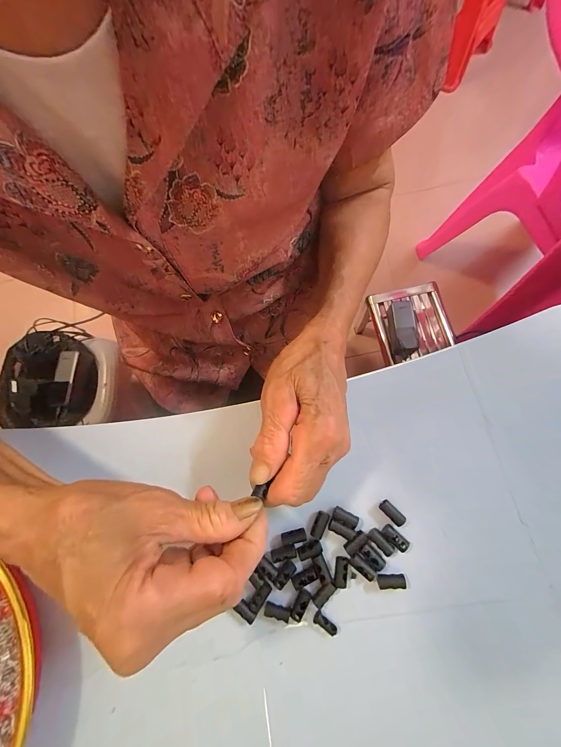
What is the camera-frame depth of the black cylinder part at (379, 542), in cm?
20.4
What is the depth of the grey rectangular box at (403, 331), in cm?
72.8
